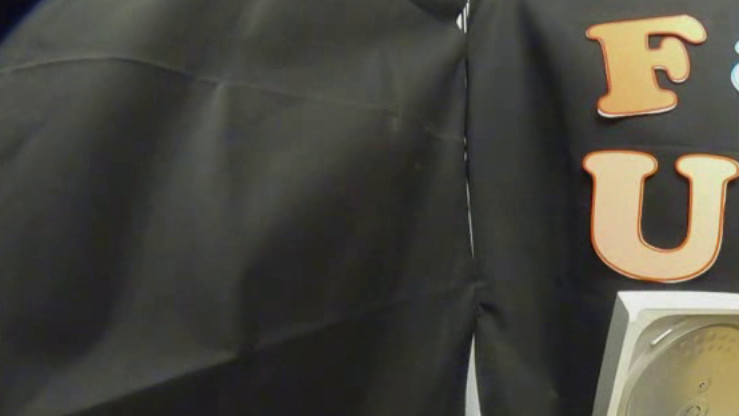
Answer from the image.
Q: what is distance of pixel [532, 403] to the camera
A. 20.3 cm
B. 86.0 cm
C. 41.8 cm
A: B. 86.0 cm
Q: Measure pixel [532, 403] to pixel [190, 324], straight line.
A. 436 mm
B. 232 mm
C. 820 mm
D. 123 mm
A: C. 820 mm
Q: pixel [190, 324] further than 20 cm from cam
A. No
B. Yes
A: B. Yes
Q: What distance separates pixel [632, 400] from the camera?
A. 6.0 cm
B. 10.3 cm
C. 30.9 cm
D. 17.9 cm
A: C. 30.9 cm
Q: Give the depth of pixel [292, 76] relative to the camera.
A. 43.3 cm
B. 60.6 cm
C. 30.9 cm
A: B. 60.6 cm
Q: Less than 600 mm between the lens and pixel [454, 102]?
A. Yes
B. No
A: B. No
